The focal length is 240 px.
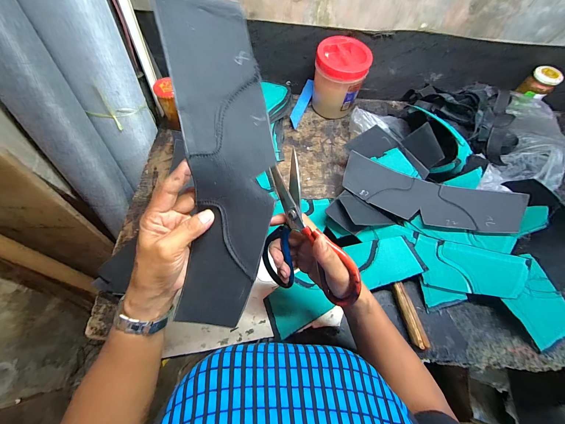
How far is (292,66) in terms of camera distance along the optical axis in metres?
0.651

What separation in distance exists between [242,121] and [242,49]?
63 millimetres

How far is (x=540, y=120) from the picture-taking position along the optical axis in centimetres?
55.8

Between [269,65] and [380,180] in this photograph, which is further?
[269,65]

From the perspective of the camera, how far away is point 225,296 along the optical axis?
0.857 feet

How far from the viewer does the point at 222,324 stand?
25.8cm

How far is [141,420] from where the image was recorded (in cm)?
27.4

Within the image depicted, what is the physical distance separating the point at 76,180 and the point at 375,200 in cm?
64.9

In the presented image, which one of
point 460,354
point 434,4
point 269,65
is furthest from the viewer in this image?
point 269,65

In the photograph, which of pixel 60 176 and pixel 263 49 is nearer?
pixel 60 176

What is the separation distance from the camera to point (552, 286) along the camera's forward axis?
0.408 metres

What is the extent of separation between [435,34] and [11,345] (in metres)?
1.511

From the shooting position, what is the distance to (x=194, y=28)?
21.3cm

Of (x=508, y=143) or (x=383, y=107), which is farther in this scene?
(x=383, y=107)

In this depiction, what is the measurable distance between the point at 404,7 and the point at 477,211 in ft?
1.503

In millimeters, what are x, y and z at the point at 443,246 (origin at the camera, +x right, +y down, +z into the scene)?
(298, 63, 446)

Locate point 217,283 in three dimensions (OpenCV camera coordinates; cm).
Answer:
(-7.1, 7.8, 26.6)

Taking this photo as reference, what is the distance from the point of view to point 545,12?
0.508 m

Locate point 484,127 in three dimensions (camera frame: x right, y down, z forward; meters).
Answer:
(0.465, -0.195, 0.556)

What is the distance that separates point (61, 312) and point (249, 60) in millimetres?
1204

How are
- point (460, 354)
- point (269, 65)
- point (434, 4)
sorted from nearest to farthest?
point (460, 354) → point (434, 4) → point (269, 65)

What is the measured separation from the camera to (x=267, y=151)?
251mm

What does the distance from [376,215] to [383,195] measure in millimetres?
45
